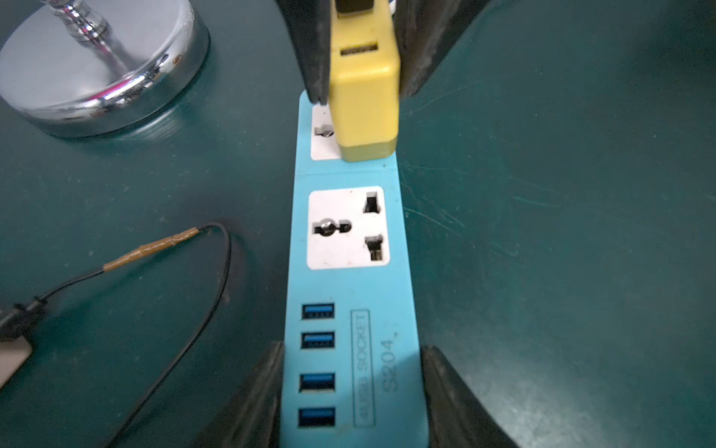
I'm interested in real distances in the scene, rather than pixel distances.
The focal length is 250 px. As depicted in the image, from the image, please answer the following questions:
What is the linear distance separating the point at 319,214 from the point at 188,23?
0.664 feet

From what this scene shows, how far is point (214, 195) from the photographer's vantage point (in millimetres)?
148

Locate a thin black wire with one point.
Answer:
(225,278)

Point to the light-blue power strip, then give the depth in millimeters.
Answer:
(349, 239), 91 millimeters

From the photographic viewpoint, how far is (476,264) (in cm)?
12.3

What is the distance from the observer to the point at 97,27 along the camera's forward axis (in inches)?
7.07

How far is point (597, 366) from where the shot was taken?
0.10m

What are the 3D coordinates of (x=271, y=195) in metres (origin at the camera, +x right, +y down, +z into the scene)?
(-0.048, -0.013, 0.145)

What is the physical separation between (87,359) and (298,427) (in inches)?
4.80

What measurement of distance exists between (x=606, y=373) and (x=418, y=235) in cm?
9.2

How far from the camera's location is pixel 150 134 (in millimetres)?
173

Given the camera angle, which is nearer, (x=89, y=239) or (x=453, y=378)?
(x=453, y=378)

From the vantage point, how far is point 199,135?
0.17 metres

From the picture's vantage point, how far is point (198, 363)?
0.12 metres

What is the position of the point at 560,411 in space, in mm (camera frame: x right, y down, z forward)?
(82, 72, 99)

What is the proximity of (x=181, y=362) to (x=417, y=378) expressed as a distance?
0.357 ft

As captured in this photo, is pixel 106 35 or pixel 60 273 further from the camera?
pixel 106 35

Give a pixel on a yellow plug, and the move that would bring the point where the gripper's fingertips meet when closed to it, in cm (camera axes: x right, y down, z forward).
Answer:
(364, 98), offset (0.3, -8.7, -1.4)

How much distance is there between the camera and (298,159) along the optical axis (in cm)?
10.8

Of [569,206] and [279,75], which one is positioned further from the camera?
[279,75]
